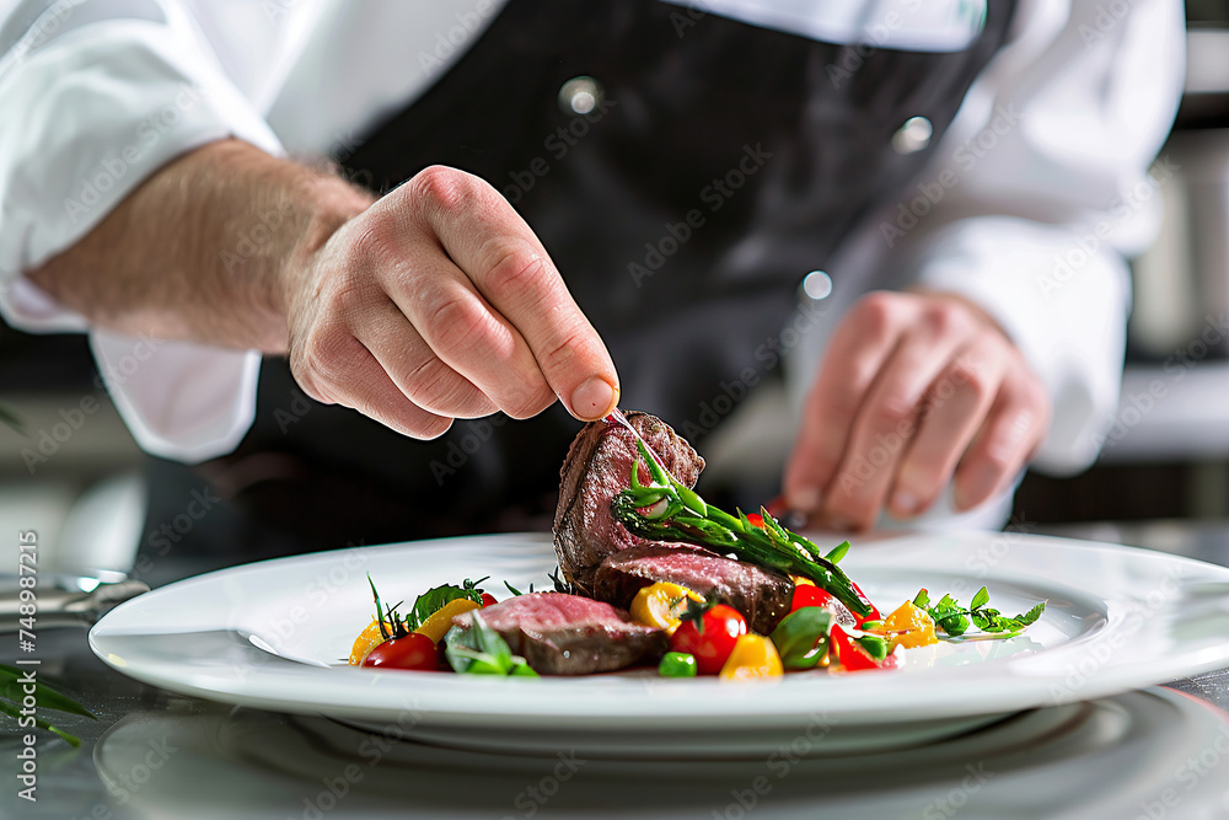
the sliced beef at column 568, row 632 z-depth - 46 cm.
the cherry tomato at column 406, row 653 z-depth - 46 cm.
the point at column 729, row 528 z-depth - 54 cm.
